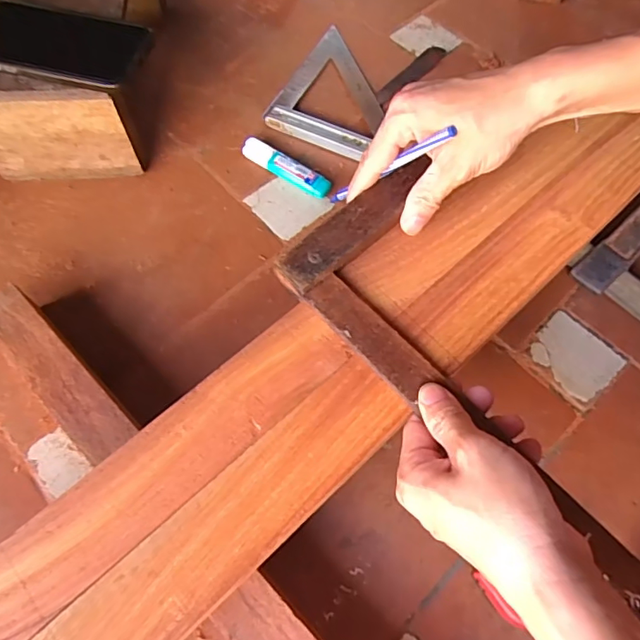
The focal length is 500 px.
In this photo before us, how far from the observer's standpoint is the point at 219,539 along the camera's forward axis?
11.73 inches

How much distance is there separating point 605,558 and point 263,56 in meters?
0.611

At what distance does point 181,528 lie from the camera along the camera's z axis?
0.300 metres

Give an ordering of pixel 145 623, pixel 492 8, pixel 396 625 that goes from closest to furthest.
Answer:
1. pixel 145 623
2. pixel 396 625
3. pixel 492 8

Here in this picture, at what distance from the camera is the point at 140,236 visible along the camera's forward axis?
509 mm

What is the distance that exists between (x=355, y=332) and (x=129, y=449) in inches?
6.46

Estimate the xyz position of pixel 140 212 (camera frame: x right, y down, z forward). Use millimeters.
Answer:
(-190, -114, 523)

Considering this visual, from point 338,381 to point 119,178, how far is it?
1.171 feet

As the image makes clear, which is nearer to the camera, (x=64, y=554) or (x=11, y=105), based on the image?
(x=64, y=554)

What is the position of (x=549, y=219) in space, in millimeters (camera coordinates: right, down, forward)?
(181, -80, 398)

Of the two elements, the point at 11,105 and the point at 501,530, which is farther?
the point at 11,105

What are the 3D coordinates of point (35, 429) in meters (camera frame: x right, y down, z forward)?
(-0.243, 0.093, 0.426)

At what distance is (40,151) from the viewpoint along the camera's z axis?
0.495 m

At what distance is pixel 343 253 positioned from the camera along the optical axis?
0.360 metres

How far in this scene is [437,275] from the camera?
0.375 m

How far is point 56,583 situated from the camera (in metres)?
0.285

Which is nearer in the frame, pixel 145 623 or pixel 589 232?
pixel 145 623

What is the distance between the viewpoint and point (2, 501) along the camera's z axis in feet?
1.316

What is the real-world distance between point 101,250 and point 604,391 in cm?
49.3

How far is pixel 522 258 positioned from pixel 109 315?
1.201 feet

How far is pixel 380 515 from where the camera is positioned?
40.3 cm

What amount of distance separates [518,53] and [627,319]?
0.368 metres

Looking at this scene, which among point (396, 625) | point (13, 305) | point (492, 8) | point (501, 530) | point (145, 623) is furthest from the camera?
point (492, 8)
